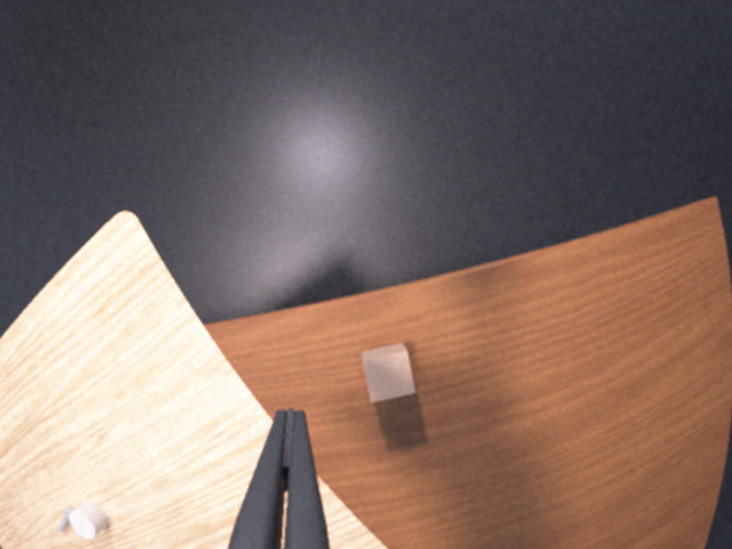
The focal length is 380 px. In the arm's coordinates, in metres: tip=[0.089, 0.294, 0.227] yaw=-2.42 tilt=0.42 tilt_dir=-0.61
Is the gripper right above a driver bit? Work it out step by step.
Driver bit: pixel (65, 519)
Where the gripper would land: (323, 353)
Gap right in the image ~ -0.268 m
Gap up in the image ~ -0.208 m
Image right, in the arm's axes = (cos(yaw), sin(yaw)) = (cos(-2.42), sin(-2.42)) = (-0.751, -0.661)
Image up, in the arm's axes = (-sin(yaw), cos(yaw)) = (0.661, -0.751)
Move = gap right * image right + gap up * image up = -0.268 * (-0.751, -0.661) + (-0.208) * (0.661, -0.751) = (0.064, 0.333) m
New position = tip + move = (0.089, 0.294) + (0.064, 0.333) = (0.153, 0.627) m
Distance to move = sqrt(0.064**2 + 0.333**2) = 0.339 m
Lined up (within 0.02 m)? 0.339 >= 0.02, so no
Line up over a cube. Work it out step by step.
Cube: pixel (387, 372)
Where the gripper would land: (323, 353)
Gap right in the image ~ 0.041 m
Gap up in the image ~ -0.006 m
Image right, in the arm's axes = (cos(yaw), sin(yaw)) = (cos(-2.42), sin(-2.42)) = (-0.751, -0.661)
Image up, in the arm's axes = (-sin(yaw), cos(yaw)) = (0.661, -0.751)
Move = gap right * image right + gap up * image up = 0.041 * (-0.751, -0.661) + (-0.006) * (0.661, -0.751) = (-0.035, -0.023) m
New position = tip + move = (0.089, 0.294) + (-0.035, -0.023) = (0.054, 0.271) m
Distance to move = sqrt((-0.035)**2 + (-0.023)**2) = 0.042 m
Lined up to begin with (within 0.02 m)? 0.042 >= 0.02, so no
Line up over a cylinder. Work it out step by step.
Cylinder: pixel (88, 519)
Where the gripper would land: (323, 353)
Gap right in the image ~ -0.216 m
Gap up in the image ~ -0.179 m
Image right, in the arm's axes = (cos(yaw), sin(yaw)) = (cos(-2.42), sin(-2.42)) = (-0.751, -0.661)
Image up, in the arm's axes = (-sin(yaw), cos(yaw)) = (0.661, -0.751)
Move = gap right * image right + gap up * image up = -0.216 * (-0.751, -0.661) + (-0.179) * (0.661, -0.751) = (0.044, 0.277) m
New position = tip + move = (0.089, 0.294) + (0.044, 0.277) = (0.133, 0.571) m
Distance to move = sqrt(0.044**2 + 0.277**2) = 0.280 m
Lined up to begin with (within 0.02 m)? 0.280 >= 0.02, so no
